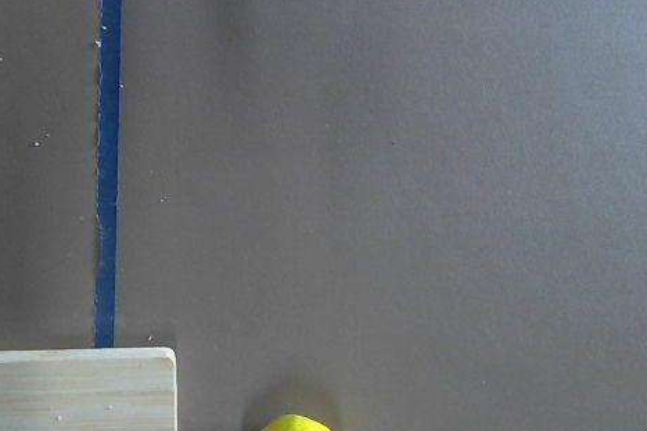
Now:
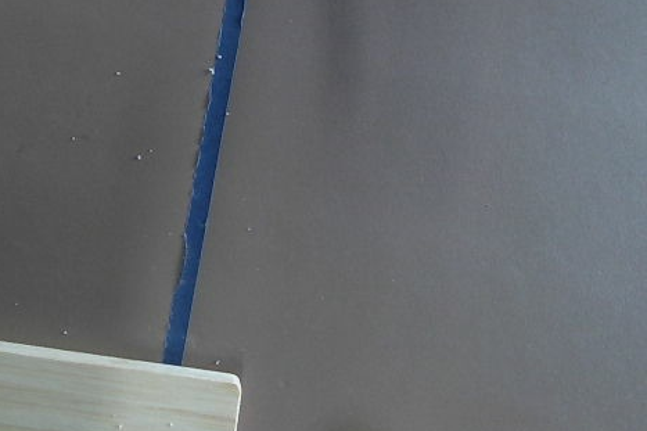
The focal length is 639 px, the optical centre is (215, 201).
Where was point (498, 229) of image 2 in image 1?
[407, 164]
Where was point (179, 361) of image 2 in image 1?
[111, 342]
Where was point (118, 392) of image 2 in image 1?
[52, 385]
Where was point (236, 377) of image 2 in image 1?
[169, 350]
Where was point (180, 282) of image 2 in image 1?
[99, 264]
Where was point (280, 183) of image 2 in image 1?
[186, 150]
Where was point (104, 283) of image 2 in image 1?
[21, 277]
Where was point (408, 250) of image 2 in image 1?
[322, 198]
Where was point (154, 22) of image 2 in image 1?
[29, 0]
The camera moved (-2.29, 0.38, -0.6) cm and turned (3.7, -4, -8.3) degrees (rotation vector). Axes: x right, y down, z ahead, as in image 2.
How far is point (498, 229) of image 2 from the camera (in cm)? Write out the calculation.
Same point in image 1: (407, 164)
Lens distortion: small
Corrected for the turn = (407, 164) rotated by (-3.7, 4, 8.3) degrees = (457, 237)
Disparity in x = 457 - 498 = -41 px
Pixels from centre = 457 - 215 = 242 px
Depth = (focal length * move right - pixels from centre * move ahead) / disparity = (639 * (-2.29) - 242 * (-0.6)) / (-41) = (-1463.31 - (-145.2)) / (-41) = -1318.11 / (-41) = 32.1 cm
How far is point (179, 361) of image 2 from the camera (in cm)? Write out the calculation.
Same point in image 1: (111, 342)
Lens distortion: small
Corrected for the turn = (111, 342) rotated by (-3.7, 4, 8.3) degrees = (133, 371)
Disparity in x = 133 - 179 = -46 px
Pixels from centre = 133 - 215 = -82 px
Depth = (focal length * move right - pixels from centre * move ahead) / disparity = (639 * (-2.29) - (-82) * (-0.6)) / (-46) = (-1463.31 - 49.2) / (-46) = -1512.51 / (-46) = 32.9 cm
